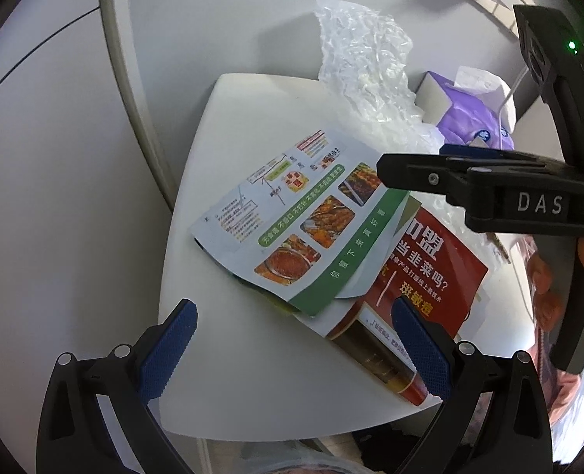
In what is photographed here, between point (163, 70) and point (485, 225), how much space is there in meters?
0.332

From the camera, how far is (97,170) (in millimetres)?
178

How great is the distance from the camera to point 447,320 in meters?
0.143

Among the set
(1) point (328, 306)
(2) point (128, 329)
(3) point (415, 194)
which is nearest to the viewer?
(1) point (328, 306)

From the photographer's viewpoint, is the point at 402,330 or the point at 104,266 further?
the point at 104,266

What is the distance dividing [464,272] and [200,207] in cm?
20.6

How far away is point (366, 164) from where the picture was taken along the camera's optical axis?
0.595ft

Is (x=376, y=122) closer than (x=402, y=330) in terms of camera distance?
No

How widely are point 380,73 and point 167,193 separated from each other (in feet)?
1.268

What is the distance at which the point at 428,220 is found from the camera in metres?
0.168

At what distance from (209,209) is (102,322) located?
199mm

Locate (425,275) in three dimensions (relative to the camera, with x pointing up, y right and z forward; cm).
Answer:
(-2.8, 9.7, 15.4)

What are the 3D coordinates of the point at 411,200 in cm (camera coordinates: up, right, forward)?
(2.9, 9.6, 17.4)

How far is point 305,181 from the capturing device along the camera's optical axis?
168 millimetres

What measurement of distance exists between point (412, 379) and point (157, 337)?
0.146m

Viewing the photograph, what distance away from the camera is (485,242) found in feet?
0.589

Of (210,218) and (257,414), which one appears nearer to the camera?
(257,414)

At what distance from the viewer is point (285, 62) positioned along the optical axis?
233mm

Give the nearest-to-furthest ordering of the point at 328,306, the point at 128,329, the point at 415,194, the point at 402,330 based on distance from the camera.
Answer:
1. the point at 402,330
2. the point at 328,306
3. the point at 415,194
4. the point at 128,329

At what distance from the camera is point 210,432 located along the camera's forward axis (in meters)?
0.100

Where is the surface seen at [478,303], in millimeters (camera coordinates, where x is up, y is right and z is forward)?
(-55, 153, 148)

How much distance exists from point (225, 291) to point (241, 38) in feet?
0.851

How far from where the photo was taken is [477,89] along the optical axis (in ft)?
0.588
